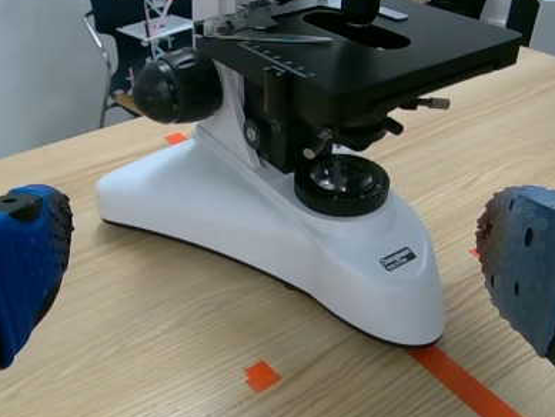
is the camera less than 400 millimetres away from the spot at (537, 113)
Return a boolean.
false
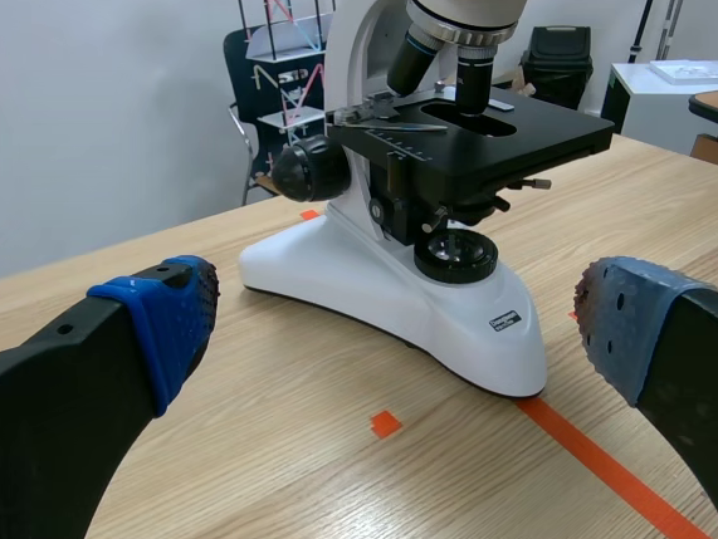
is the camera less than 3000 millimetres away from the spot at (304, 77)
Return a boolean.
true
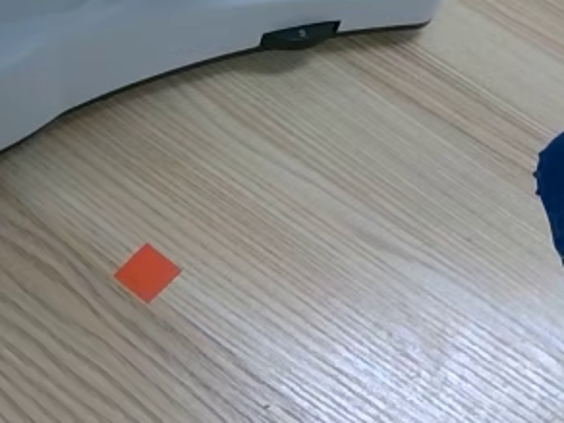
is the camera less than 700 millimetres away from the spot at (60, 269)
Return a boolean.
true
